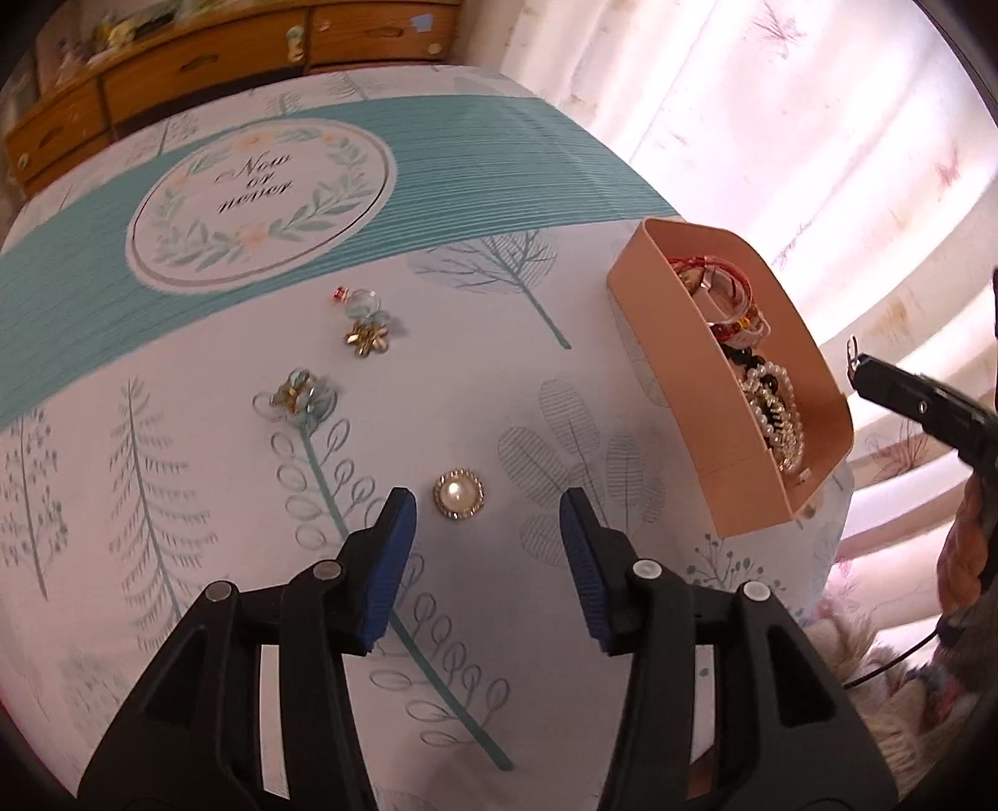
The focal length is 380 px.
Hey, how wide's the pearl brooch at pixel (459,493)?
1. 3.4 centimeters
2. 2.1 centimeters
2. 2.1 centimeters
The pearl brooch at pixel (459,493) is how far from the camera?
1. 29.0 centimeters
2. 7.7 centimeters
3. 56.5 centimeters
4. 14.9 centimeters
4. 14.9 centimeters
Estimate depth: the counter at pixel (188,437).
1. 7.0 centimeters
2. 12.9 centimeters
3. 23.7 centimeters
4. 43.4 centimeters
2. 12.9 centimeters
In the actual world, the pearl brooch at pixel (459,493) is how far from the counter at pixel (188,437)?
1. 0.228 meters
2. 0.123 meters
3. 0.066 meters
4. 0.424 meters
2. 0.123 meters
